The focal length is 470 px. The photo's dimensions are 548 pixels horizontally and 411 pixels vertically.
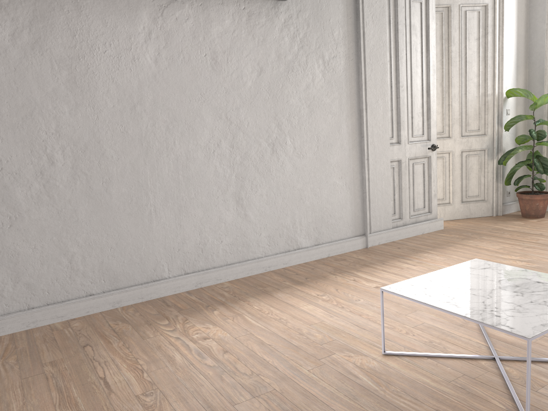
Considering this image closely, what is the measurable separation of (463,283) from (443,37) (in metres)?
4.24

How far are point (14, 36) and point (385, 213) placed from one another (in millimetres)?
3796

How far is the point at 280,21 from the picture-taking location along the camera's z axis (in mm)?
4291

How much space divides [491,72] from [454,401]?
196 inches

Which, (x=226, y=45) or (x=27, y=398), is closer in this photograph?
(x=27, y=398)

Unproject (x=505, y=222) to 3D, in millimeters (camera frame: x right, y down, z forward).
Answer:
(2864, 158, 5872)

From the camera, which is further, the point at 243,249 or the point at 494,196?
the point at 494,196

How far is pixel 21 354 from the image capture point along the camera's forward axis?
3.01 meters

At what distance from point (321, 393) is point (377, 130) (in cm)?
333

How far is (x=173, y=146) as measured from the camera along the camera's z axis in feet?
12.7

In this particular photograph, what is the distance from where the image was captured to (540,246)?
4674 millimetres

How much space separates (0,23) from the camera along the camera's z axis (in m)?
3.17

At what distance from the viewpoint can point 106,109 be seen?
3581 millimetres

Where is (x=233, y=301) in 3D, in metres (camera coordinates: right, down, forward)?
(-0.32, 0.72, 3.73)

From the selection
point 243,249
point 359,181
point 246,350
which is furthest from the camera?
point 359,181

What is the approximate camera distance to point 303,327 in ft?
10.3

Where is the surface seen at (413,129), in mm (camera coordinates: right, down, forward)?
(1577, -909, 5368)

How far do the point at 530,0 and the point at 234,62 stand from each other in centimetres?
448

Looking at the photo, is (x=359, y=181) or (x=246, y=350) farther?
(x=359, y=181)

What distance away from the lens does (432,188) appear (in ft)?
18.4

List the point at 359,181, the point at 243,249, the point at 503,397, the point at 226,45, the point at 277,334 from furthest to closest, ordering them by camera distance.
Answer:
the point at 359,181
the point at 243,249
the point at 226,45
the point at 277,334
the point at 503,397

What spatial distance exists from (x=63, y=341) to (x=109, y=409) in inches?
41.0

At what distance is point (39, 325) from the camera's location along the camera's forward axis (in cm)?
346
